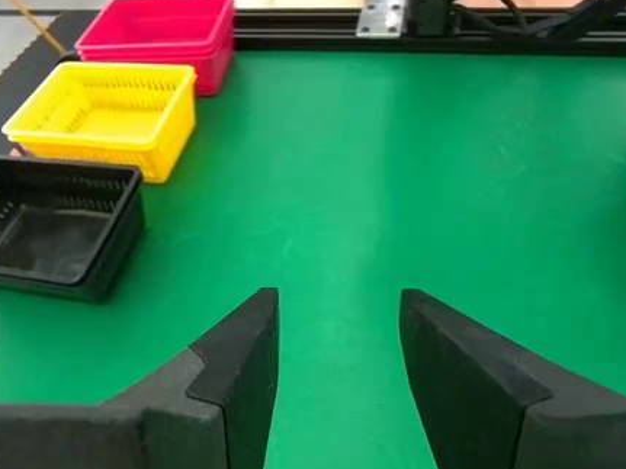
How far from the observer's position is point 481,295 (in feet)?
1.134

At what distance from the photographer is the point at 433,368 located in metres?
0.086

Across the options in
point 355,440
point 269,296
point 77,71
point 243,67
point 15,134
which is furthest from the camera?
point 243,67

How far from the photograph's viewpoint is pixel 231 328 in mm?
83

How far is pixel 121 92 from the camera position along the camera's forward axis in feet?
1.579

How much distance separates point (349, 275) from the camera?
1.199 ft

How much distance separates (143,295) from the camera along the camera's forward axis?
1.210 ft

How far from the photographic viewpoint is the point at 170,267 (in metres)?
0.385

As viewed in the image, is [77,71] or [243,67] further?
[243,67]

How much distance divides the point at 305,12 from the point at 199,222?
347mm

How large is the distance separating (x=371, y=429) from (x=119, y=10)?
1.744 feet

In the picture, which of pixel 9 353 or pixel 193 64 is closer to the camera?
pixel 9 353

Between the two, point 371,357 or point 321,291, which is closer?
point 371,357

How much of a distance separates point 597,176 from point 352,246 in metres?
0.222

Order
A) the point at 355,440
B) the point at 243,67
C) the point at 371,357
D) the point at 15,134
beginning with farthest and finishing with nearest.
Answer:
the point at 243,67
the point at 15,134
the point at 371,357
the point at 355,440

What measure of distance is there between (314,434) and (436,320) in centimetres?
23.3

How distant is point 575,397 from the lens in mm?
60

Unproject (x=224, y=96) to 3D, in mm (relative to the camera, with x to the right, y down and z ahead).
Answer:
(-101, -156, 527)

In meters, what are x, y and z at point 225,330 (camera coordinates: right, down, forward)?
(-0.015, 0.017, 0.082)

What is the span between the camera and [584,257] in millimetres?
359

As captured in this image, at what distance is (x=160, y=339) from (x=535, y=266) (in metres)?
0.285

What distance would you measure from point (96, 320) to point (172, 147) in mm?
175

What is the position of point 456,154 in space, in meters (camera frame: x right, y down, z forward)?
(0.132, -0.074, 0.440)
